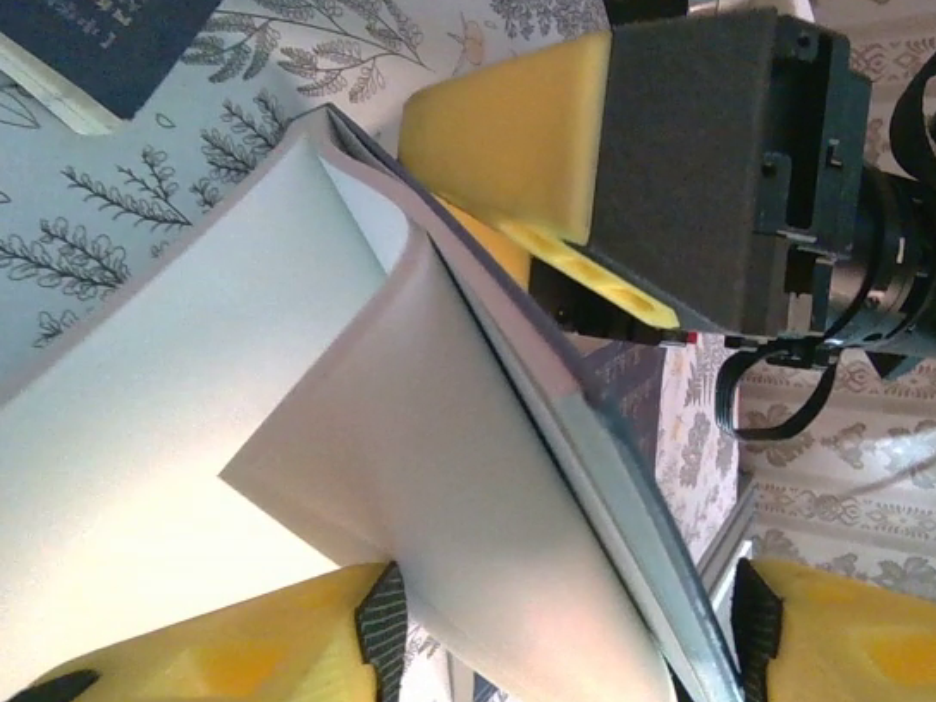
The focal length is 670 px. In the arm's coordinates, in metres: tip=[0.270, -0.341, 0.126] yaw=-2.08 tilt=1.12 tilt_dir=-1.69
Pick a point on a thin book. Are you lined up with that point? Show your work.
Thin book: at (343, 381)
Where the gripper would land if lowered straight down: (515, 580)
Offset right in the picture ~ -0.014 m
Offset up in the picture ~ 0.031 m
Picture right, in the arm's axes = (cos(yaw), sin(yaw)) = (cos(-2.08), sin(-2.08)) = (-0.487, -0.873)
Picture up, in the arm's axes = (-sin(yaw), cos(yaw)) = (0.873, -0.487)
Move = offset right * picture right + offset up * picture up = -0.014 * (-0.487, -0.873) + 0.031 * (0.873, -0.487) = (0.034, -0.003) m
Goal = tip + move = (0.270, -0.341) + (0.034, -0.003) = (0.304, -0.344) m
Length of the move = sqrt(0.034**2 + (-0.003)**2) = 0.034 m
Lined up (within 0.02 m)? 0.034 >= 0.02, so no
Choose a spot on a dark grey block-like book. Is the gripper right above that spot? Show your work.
Dark grey block-like book: at (630, 470)
Where the gripper would land if lowered straight down: (515, 580)
Offset right in the picture ~ -0.005 m, ignoring height (the point only appears right of the landing spot because of the viewpoint)
Offset up in the picture ~ 0.020 m
Picture right, in the arm's axes = (cos(yaw), sin(yaw)) = (cos(-2.08), sin(-2.08)) = (-0.487, -0.873)
Picture up, in the arm's axes = (-sin(yaw), cos(yaw)) = (0.873, -0.487)
Move = offset right * picture right + offset up * picture up = -0.005 * (-0.487, -0.873) + 0.020 * (0.873, -0.487) = (0.020, -0.005) m
Goal = tip + move = (0.270, -0.341) + (0.020, -0.005) = (0.290, -0.346) m
Length of the move = sqrt(0.020**2 + (-0.005)**2) = 0.021 m
Lined up (within 0.02 m)? 0.021 >= 0.02, so no
